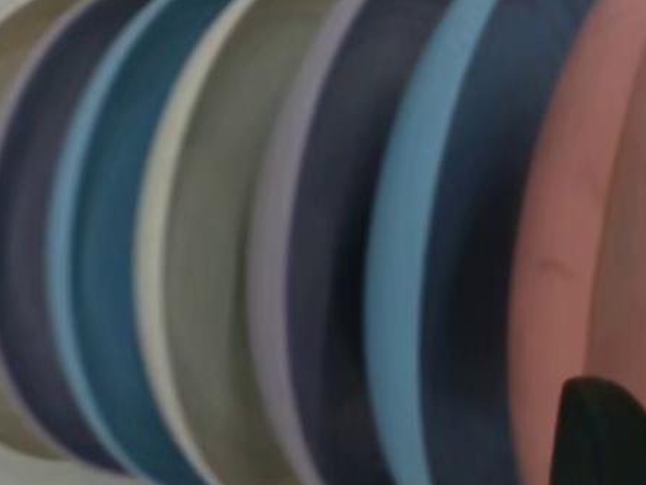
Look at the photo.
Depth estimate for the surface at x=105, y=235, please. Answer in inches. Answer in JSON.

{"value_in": 10.4}

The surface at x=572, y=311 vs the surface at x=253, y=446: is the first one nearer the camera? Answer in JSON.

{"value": true}

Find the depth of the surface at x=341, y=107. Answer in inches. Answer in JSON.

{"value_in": 9.5}

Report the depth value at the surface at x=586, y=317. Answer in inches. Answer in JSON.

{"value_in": 7.2}

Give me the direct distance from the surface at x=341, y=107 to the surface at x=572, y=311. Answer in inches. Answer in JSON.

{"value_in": 3.5}

